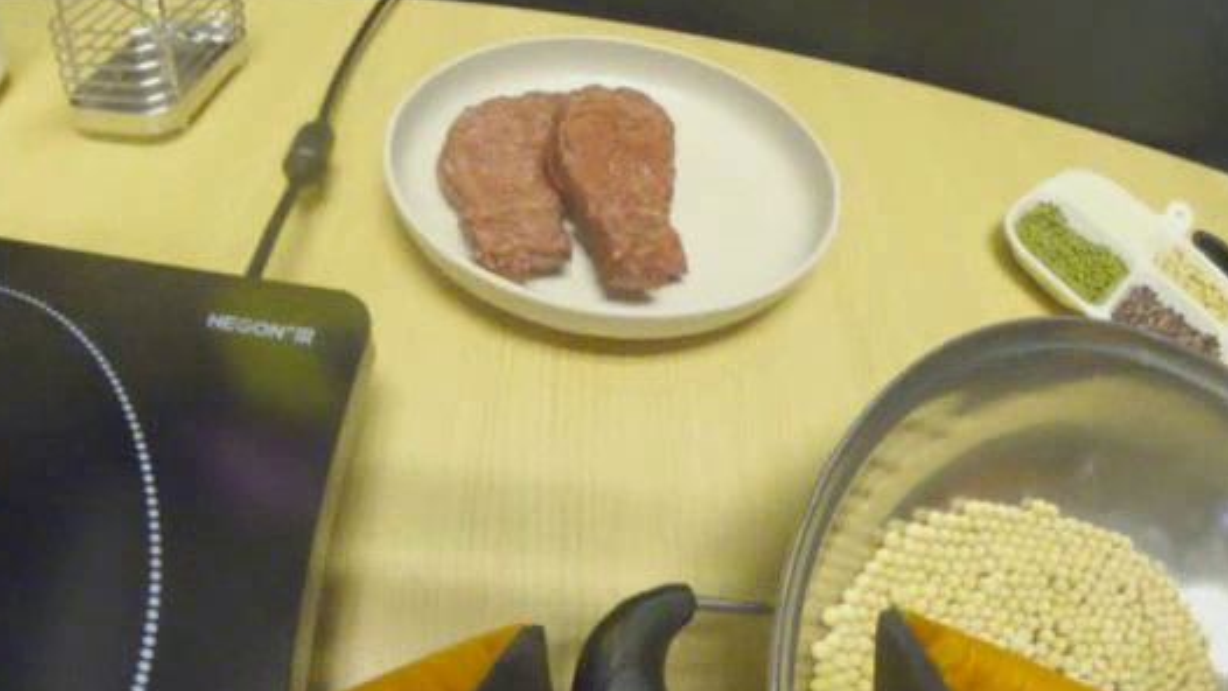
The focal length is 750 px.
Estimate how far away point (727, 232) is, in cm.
36.9
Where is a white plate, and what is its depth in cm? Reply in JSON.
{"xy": [755, 208], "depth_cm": 38.5}
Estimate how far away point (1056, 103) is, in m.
0.60
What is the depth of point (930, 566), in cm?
24.7
